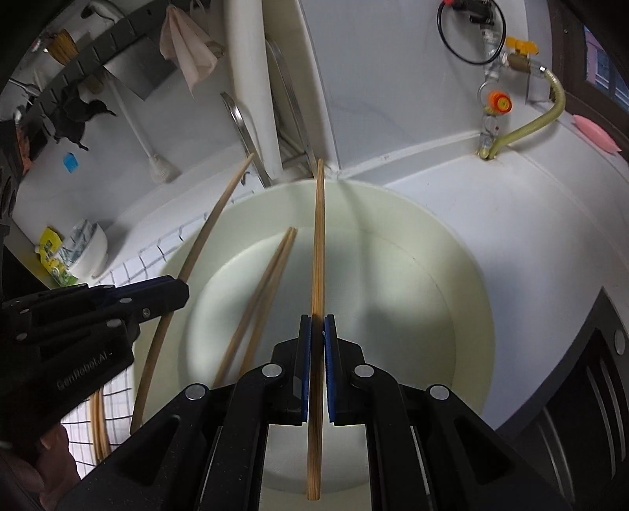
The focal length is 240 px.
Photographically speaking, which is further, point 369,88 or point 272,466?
point 369,88

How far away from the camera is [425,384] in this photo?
15.7 centimetres

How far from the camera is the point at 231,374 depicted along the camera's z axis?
19.3cm

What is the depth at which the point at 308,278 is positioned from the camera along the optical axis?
0.23 metres

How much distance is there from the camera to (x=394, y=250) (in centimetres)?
23.1

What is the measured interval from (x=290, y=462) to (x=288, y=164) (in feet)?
1.08

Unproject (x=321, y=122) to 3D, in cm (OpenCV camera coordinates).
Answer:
(0.7, -17.7, 25.7)

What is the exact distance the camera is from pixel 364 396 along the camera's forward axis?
0.239 ft

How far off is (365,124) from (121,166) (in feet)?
1.60

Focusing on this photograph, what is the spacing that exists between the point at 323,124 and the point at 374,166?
90 millimetres

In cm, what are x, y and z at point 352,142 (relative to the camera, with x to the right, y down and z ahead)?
(4.7, -15.9, 27.6)

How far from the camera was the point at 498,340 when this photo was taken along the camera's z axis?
0.577 feet

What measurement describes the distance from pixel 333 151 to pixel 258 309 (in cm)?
21.1

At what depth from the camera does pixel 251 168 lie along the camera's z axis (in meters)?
0.44

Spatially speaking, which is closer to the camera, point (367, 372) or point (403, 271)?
point (367, 372)

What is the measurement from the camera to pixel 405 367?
168 millimetres

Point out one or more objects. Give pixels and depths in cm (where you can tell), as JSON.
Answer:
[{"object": "dark stove", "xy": [590, 374]}, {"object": "basin", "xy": [433, 275], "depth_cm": 20.1}]

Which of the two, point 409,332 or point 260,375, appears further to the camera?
point 409,332
